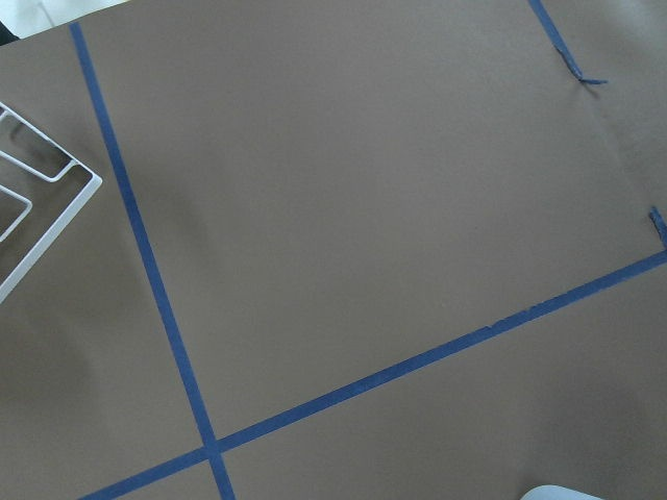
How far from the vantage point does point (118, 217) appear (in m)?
0.403

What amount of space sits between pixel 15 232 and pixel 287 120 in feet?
0.801

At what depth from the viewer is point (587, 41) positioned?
433 mm

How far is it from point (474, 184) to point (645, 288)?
15.9cm

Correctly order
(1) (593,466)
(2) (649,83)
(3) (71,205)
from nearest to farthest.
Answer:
(1) (593,466)
(3) (71,205)
(2) (649,83)

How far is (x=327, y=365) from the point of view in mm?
380

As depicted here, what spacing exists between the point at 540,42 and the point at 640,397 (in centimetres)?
31.1

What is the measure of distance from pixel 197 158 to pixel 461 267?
0.239 m

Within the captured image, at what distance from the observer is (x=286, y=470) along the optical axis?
1.197 feet

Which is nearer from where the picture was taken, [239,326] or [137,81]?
[239,326]

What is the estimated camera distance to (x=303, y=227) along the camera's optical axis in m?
0.401

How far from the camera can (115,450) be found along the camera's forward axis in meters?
0.368

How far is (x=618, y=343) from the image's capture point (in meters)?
0.382

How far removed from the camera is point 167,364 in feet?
1.248

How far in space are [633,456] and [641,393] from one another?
48mm

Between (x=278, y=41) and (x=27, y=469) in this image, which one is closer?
(x=27, y=469)

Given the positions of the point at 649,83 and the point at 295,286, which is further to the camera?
the point at 649,83

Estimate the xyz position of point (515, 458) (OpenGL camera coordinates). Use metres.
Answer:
(0.137, -0.156, -0.365)

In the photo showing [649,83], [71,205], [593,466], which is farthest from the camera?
[649,83]

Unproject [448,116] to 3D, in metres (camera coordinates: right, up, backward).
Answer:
(0.099, 0.118, -0.420)

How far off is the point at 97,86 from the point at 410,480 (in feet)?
1.374

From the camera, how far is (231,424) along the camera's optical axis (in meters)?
0.372

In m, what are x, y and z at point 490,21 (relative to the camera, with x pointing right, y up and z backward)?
(0.141, 0.209, -0.438)
